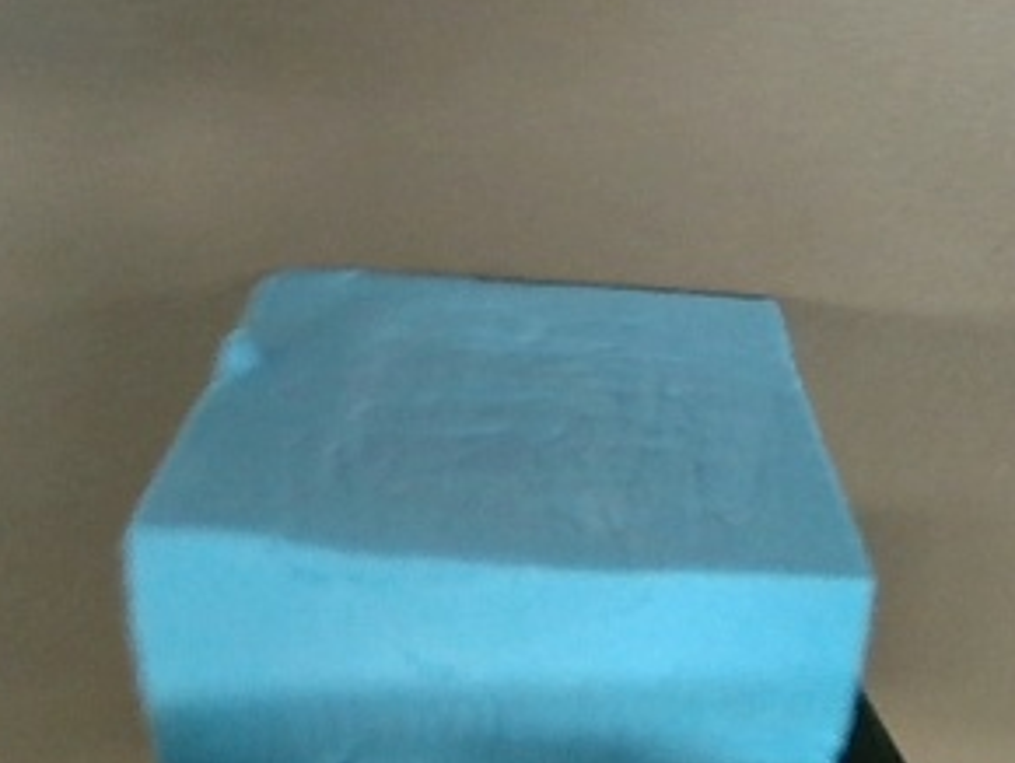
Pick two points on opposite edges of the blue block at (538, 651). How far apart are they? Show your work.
Physical size ≈ 6.3 cm
Endpoints: (134, 651), (866, 651)
Size in the image = 866 − 134 = 732 px
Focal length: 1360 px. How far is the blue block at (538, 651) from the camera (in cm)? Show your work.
Distance from the camera = focal length × physical size / size in the image = 1360 × 6.3 / 732 = 11.7 cm
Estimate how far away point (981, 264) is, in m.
0.156
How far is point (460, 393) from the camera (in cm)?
13.7
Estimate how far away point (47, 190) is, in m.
0.159
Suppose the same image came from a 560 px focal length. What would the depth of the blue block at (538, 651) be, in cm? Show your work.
Distance from the camera = focal length × physical size / size in the image = 560 × 6.3 / 732 = 4.8 cm
